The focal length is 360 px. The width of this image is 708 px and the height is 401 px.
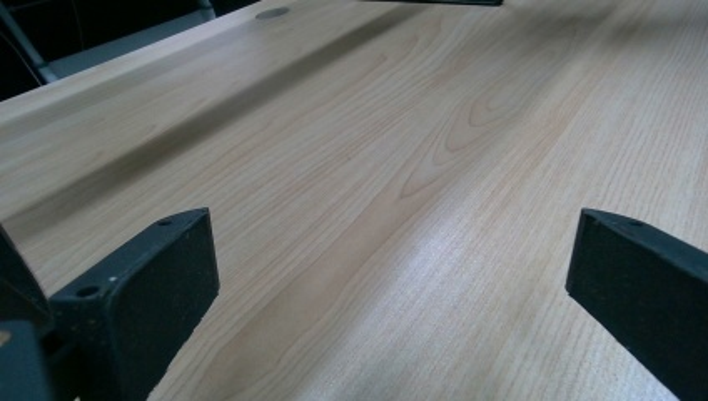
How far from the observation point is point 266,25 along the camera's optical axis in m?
0.453

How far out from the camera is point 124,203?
0.213 m

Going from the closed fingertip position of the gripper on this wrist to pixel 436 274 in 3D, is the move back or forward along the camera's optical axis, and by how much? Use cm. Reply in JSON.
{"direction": "forward", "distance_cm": 3.3}

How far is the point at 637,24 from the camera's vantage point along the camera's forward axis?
0.296 metres

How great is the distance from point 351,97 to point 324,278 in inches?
6.37

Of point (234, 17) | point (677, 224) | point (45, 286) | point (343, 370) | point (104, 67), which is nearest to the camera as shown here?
point (343, 370)

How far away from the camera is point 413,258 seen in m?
0.153

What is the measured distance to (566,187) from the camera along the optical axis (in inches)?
6.72

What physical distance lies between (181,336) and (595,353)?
0.402ft

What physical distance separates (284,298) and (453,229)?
0.258 feet

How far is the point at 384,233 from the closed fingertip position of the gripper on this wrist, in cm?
5.4

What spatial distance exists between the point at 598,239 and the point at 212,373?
12.6cm

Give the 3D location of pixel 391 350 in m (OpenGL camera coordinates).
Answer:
(0.013, -0.052, -0.125)

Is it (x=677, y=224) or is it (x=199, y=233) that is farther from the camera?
(x=677, y=224)

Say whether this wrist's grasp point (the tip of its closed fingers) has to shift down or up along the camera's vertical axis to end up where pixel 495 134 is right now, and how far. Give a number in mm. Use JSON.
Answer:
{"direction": "up", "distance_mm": 45}

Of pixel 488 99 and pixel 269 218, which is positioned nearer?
pixel 269 218

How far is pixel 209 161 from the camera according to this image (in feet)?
0.768

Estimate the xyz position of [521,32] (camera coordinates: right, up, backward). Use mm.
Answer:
(149, 148, -317)

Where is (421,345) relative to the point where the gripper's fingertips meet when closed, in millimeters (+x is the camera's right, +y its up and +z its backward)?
(13, -43, -13)

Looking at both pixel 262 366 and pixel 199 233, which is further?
pixel 262 366

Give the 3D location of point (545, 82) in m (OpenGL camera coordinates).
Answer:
(0.132, 0.081, -0.247)

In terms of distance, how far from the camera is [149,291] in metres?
0.070

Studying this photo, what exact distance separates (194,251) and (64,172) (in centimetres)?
23.4

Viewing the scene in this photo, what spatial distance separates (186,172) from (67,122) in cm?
17.8

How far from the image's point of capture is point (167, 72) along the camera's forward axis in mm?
377

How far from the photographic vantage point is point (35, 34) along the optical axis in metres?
1.392

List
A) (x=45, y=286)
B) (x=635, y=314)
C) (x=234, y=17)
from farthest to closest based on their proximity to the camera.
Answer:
(x=234, y=17)
(x=45, y=286)
(x=635, y=314)
